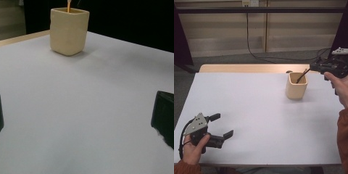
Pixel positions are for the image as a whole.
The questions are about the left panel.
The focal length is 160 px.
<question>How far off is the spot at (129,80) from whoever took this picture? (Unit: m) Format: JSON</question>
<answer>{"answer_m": 0.369}</answer>
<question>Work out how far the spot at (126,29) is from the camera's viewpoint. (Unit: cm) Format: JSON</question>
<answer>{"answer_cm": 88.6}</answer>
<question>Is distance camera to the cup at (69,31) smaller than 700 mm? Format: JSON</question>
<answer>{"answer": true}</answer>
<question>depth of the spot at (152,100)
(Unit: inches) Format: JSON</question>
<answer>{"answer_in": 12.4}</answer>
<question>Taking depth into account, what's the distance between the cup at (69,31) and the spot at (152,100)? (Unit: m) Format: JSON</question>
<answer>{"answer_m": 0.242}</answer>
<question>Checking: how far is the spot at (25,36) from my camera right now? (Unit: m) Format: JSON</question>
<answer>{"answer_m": 0.588}</answer>
